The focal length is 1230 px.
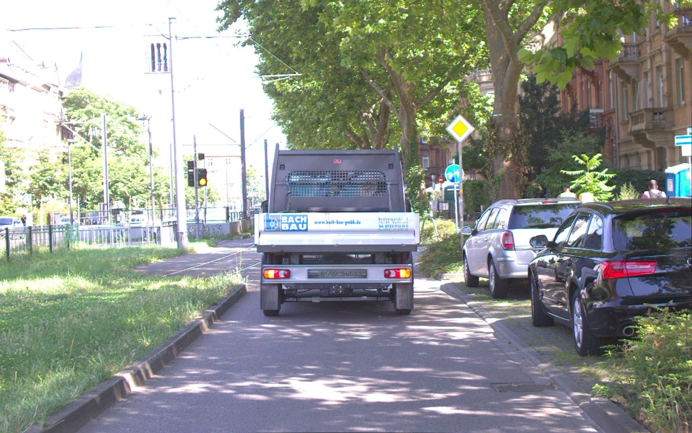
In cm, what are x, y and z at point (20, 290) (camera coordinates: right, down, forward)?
(-575, 139, 2196)

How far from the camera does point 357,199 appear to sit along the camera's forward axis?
17538mm

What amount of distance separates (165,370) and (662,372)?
5.17 meters

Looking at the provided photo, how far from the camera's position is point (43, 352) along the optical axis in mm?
12484

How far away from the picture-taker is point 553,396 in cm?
1023

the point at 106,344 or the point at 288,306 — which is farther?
the point at 288,306

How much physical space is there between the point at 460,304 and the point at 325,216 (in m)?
4.37

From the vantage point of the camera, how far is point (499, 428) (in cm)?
847

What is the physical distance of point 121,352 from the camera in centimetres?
1231

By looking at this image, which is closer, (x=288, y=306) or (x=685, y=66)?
(x=288, y=306)

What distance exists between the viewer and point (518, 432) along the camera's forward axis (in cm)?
831

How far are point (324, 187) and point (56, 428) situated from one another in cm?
996

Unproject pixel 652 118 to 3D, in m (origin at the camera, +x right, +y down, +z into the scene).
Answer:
(13.89, -4.16, 55.62)

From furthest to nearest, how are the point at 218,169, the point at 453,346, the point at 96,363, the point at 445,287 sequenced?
the point at 218,169
the point at 445,287
the point at 453,346
the point at 96,363

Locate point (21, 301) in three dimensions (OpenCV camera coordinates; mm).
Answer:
(-5066, 1394, 19401)

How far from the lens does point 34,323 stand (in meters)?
15.5

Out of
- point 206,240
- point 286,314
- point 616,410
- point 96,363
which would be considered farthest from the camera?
point 206,240

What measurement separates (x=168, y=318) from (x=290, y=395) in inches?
212

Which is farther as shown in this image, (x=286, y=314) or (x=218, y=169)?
(x=218, y=169)

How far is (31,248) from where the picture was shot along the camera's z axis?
112 ft

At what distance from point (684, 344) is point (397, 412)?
234cm

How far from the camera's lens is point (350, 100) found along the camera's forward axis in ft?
175

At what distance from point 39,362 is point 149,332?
2.66m
